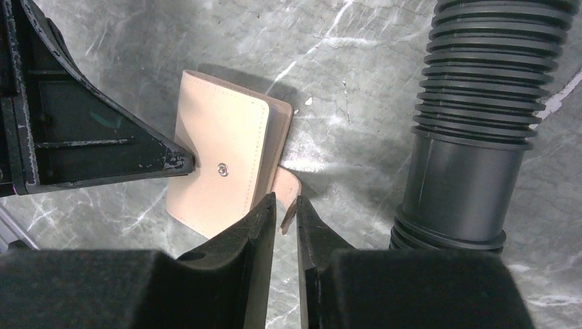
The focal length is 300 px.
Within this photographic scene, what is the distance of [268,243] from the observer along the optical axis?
11.7 cm

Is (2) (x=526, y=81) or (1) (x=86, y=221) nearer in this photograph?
(2) (x=526, y=81)

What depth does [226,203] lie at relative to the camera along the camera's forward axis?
19.4cm

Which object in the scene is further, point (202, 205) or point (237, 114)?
point (202, 205)

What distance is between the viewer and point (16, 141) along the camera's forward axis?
0.470ft

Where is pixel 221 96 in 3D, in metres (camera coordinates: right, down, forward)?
(-0.045, -0.039, 0.177)

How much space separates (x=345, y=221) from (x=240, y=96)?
0.321 feet

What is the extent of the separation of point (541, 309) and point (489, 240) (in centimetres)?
7.4

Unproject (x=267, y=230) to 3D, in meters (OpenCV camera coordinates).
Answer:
(-0.011, 0.025, 0.108)

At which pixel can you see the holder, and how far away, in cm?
(220, 137), 18.4 cm

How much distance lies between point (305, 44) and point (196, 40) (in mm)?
79

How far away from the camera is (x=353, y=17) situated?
0.16 m

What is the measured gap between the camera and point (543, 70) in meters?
0.10

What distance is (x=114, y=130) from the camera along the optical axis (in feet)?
0.57

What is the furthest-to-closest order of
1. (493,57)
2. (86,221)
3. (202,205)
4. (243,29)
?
(86,221) → (202,205) → (243,29) → (493,57)

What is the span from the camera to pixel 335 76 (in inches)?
6.59

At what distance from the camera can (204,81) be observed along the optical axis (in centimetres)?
18.1

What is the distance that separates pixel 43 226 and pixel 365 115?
0.39 meters
